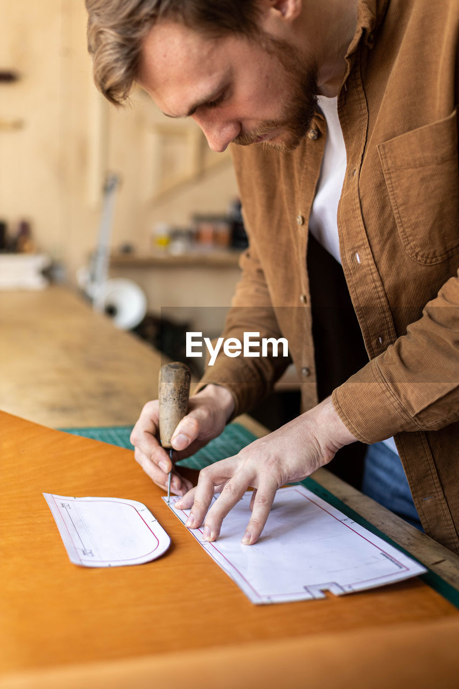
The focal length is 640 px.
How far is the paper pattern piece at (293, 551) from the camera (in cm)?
75.2
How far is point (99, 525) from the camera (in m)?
0.809
